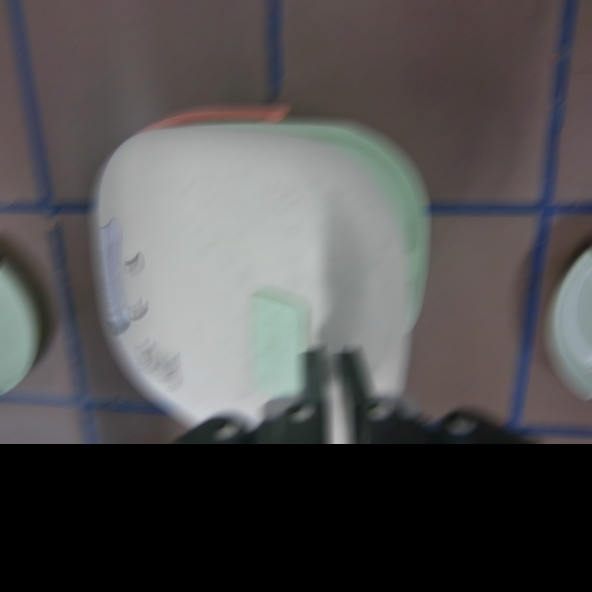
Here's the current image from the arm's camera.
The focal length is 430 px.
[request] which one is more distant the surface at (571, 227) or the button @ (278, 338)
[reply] The more distant is the surface at (571, 227).
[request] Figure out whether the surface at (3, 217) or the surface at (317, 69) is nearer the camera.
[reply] Pretty sure it's the surface at (317, 69).
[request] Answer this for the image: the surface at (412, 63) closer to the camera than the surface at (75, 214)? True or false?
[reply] true
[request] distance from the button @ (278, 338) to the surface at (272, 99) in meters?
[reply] Straight line: 0.257 metres.
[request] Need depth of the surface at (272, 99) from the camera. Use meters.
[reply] Somewhere near 0.391 metres.
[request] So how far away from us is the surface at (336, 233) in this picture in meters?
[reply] 0.176 metres or so.
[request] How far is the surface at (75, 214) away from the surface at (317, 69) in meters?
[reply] 0.288 metres
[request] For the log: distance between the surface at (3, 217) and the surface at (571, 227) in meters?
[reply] Looks like 0.571 metres.
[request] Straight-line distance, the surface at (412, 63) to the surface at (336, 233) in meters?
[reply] That's roughly 0.253 metres.
